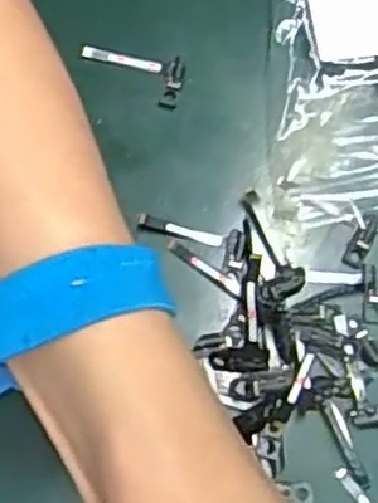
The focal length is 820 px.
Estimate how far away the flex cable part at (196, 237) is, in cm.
26.6
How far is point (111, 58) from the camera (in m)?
0.283
